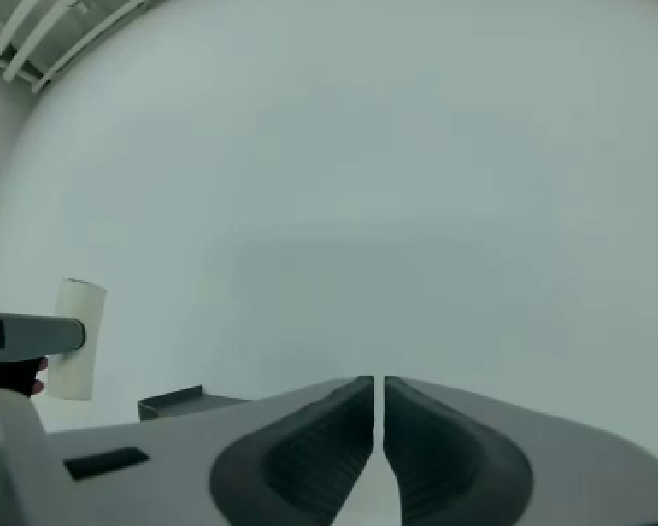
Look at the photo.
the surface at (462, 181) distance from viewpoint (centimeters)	25
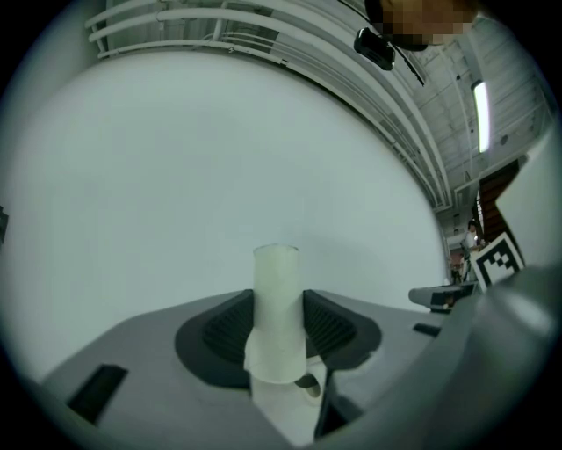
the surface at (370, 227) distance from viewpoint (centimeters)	40
